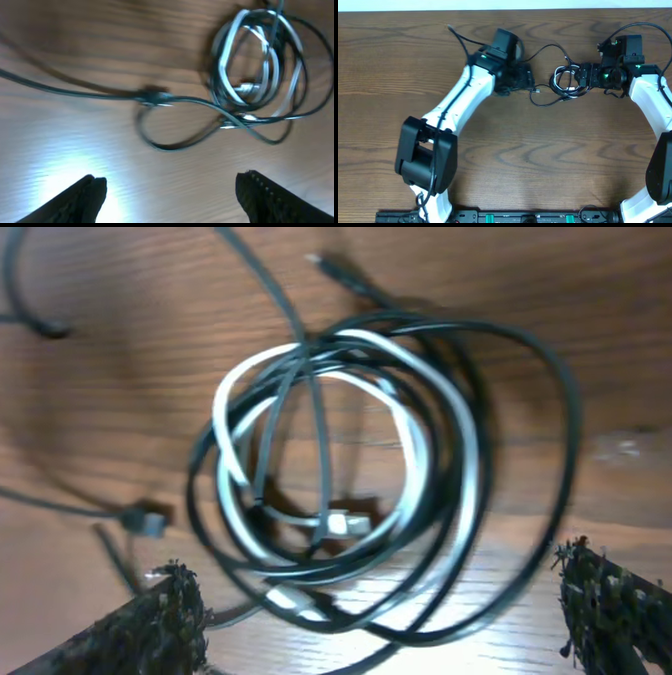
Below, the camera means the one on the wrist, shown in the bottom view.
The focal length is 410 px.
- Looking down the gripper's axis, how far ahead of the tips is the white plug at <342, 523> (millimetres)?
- 85 mm
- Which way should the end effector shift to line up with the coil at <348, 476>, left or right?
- left
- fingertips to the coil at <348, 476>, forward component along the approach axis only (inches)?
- 3.8 in
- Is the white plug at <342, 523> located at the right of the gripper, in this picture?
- no
